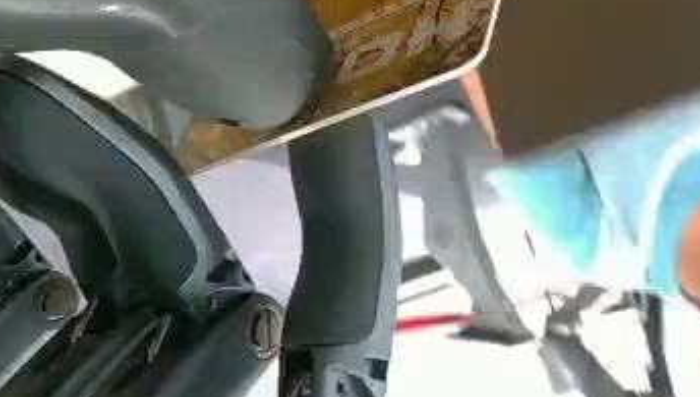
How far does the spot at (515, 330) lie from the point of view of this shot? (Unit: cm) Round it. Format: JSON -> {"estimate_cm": 347}
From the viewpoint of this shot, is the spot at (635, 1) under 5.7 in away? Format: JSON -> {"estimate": false}
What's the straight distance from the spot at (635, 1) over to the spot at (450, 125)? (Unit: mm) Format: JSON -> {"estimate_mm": 3513}
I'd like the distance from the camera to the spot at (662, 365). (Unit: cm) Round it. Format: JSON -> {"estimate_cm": 204}
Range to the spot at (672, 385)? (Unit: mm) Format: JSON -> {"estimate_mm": 2030}
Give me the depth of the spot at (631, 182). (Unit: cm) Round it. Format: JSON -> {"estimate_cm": 88}
